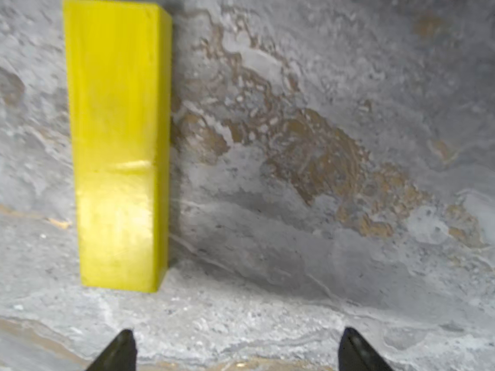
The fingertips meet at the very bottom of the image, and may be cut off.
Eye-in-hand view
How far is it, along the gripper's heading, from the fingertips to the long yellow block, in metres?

0.026 m

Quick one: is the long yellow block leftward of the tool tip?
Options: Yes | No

Yes

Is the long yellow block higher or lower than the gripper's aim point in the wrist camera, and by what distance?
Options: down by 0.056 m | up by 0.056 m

up by 0.056 m

